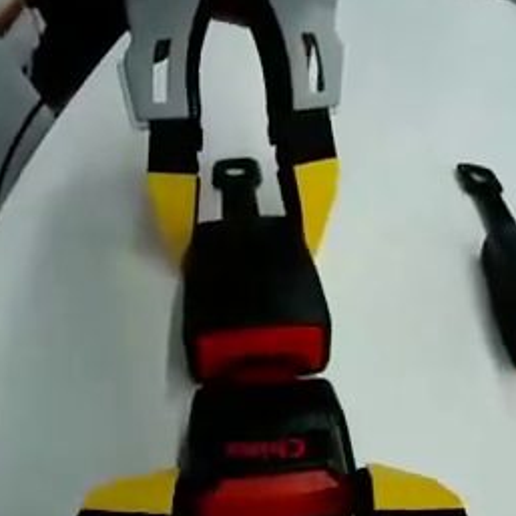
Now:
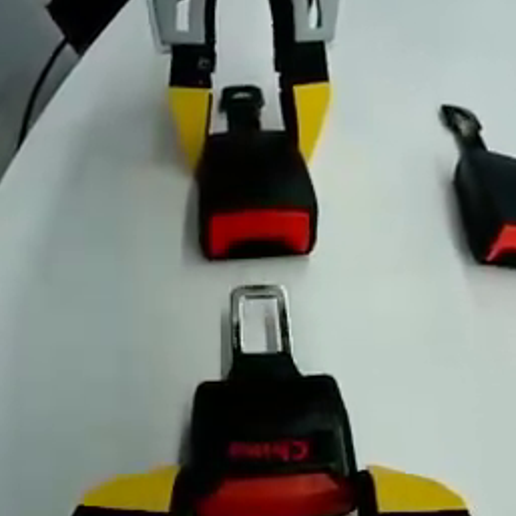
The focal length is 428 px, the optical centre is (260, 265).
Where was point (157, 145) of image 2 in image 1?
[139, 229]
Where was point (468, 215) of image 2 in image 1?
[500, 305]
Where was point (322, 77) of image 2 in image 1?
[327, 152]
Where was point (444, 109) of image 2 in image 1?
[460, 168]
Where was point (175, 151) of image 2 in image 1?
[159, 243]
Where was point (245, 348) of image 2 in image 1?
hidden
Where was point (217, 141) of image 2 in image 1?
[208, 230]
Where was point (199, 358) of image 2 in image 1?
hidden
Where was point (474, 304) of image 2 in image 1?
[512, 411]
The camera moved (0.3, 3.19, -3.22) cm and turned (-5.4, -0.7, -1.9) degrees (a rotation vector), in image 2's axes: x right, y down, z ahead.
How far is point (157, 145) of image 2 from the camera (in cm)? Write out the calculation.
In image 1: (139, 229)
Lens distortion: too large to triangulate
Depth by eye ~ 25.7 cm
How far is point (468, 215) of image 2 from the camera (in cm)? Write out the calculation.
In image 1: (500, 305)
Lens distortion: too large to triangulate
Depth by eye ~ 20.5 cm
